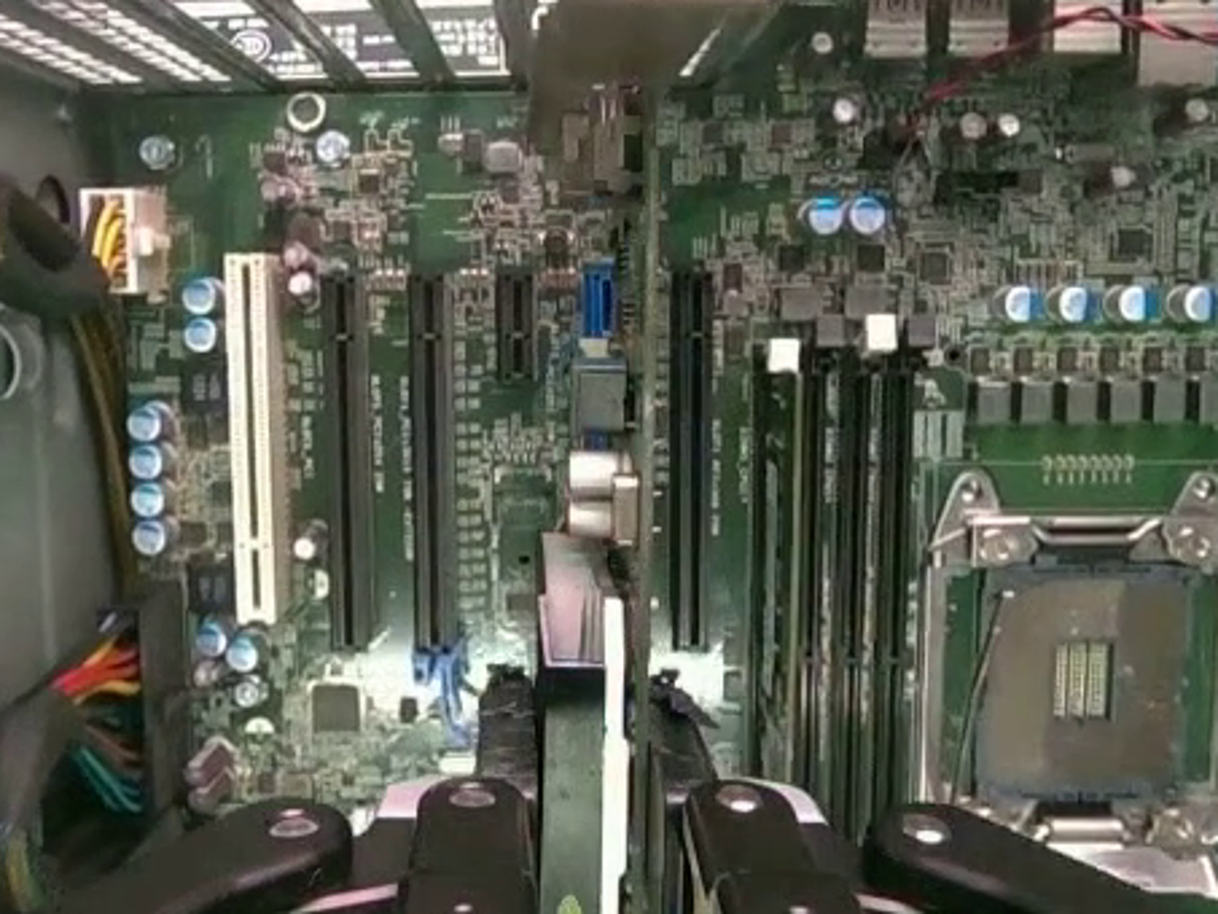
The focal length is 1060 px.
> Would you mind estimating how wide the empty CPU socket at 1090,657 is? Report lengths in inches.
Something like 2.1 inches.
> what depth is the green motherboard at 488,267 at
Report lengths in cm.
Somewhere near 25.1 centimeters.
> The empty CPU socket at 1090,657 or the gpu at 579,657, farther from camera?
The empty CPU socket is more distant.
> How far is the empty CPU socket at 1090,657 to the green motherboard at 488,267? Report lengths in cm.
Somewhere around 17.3 centimeters.
